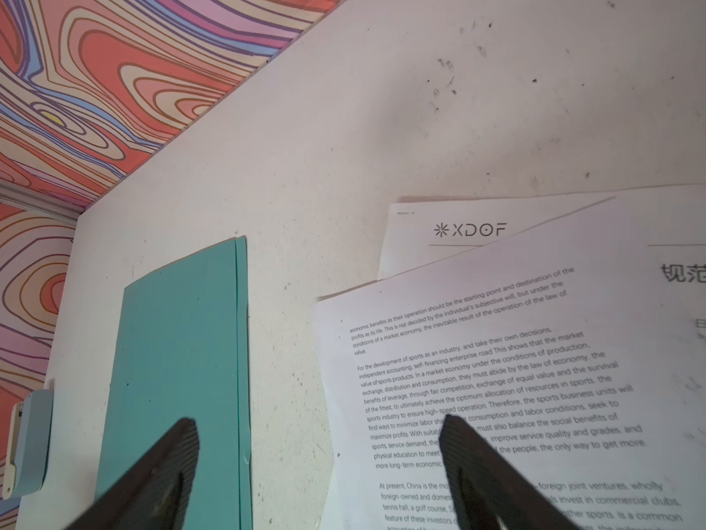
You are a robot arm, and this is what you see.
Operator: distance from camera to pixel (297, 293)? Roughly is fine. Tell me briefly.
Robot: Relative to the camera, pixel (297, 293) sits at a depth of 28cm.
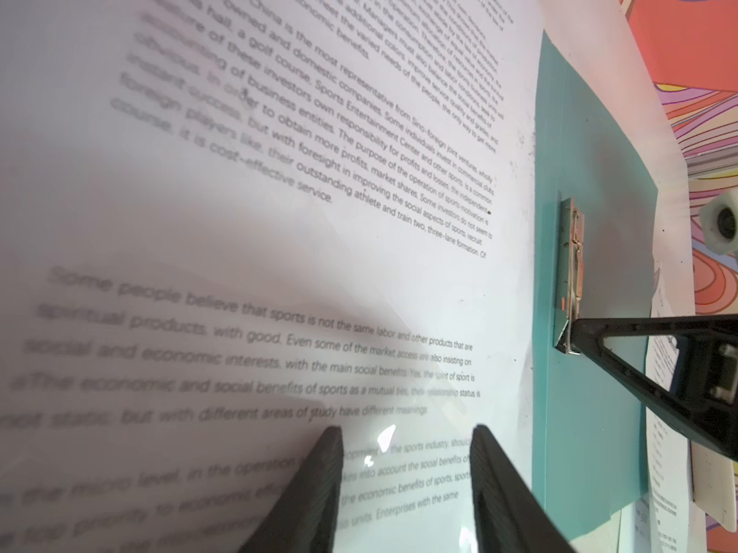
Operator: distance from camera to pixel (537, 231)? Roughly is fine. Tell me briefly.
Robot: Relative to the camera, pixel (537, 231) sits at a depth of 18cm.
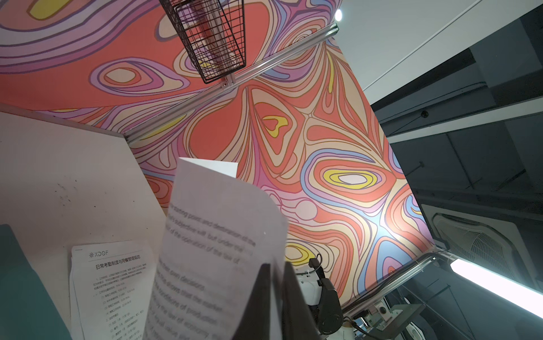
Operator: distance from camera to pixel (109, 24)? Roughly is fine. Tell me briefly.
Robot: Relative to the camera, pixel (109, 24) sits at a depth of 37cm.
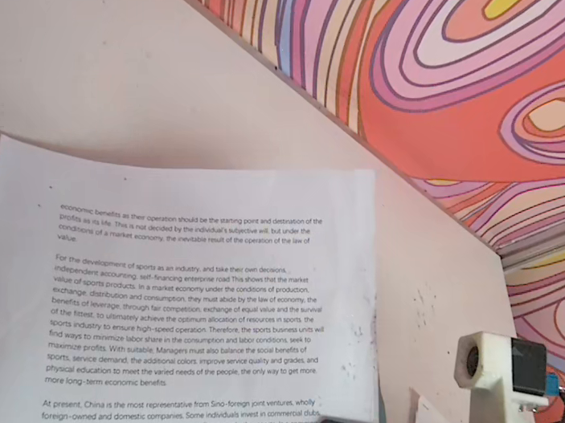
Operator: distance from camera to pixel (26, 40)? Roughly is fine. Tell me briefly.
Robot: Relative to the camera, pixel (26, 40) sits at a depth of 36cm.
